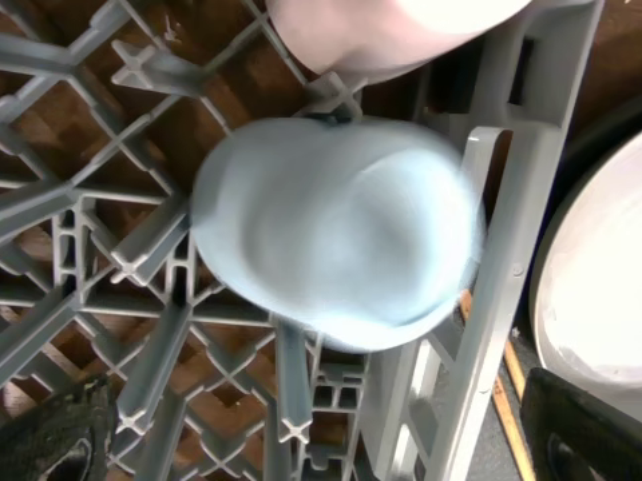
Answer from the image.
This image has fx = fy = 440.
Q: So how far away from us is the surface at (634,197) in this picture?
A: ~22.5 centimeters
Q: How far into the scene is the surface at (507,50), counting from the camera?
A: ~12.5 centimeters
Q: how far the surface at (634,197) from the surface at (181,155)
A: ~22.9 centimeters
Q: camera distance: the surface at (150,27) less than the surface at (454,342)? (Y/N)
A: N
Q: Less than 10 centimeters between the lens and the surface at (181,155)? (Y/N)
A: N
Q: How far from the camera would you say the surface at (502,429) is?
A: ~26.1 centimeters
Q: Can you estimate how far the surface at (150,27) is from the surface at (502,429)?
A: ~28.2 centimeters
